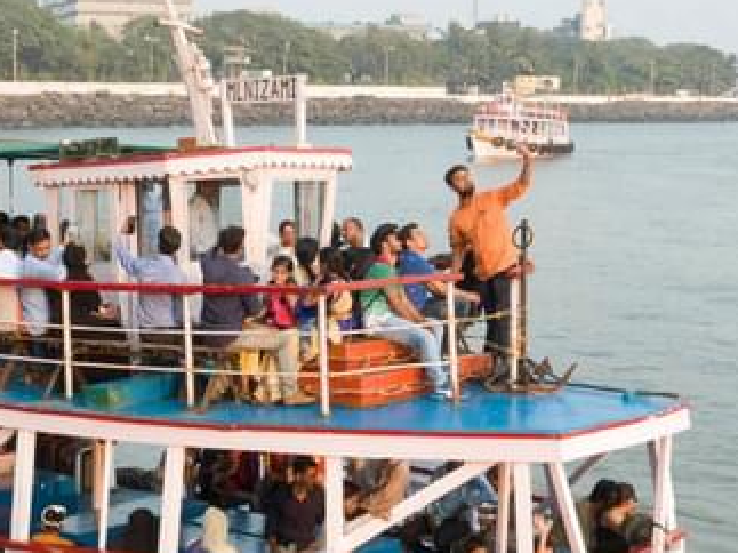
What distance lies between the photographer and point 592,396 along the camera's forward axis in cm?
944

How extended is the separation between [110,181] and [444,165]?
235 ft

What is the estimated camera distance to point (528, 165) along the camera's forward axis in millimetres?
9029

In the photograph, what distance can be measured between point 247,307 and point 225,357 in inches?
18.2

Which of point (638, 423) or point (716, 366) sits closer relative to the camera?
point (638, 423)

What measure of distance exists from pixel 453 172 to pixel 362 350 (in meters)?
1.32

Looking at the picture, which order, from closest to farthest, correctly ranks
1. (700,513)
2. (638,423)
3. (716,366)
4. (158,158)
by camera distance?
(638,423) < (158,158) < (700,513) < (716,366)

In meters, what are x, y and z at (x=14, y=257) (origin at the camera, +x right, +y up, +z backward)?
(-2.65, 0.15, -10.27)

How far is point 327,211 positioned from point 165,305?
2.05 meters

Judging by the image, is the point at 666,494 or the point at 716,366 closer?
the point at 666,494

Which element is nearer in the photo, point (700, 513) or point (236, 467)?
point (236, 467)

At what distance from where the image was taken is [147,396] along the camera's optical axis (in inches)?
363

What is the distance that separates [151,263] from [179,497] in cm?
185

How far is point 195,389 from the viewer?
30.7 feet

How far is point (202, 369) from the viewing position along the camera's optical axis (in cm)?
876

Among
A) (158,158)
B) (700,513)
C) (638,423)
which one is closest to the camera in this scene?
(638,423)

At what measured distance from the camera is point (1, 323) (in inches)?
376

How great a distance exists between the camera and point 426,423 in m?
8.27

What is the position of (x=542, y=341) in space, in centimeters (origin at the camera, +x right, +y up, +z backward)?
(369, -143, -3055)

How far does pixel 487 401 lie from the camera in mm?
9054

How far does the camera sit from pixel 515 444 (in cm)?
806

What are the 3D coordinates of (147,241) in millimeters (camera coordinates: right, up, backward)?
(-1714, 276, -10726)

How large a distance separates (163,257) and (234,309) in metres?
0.66
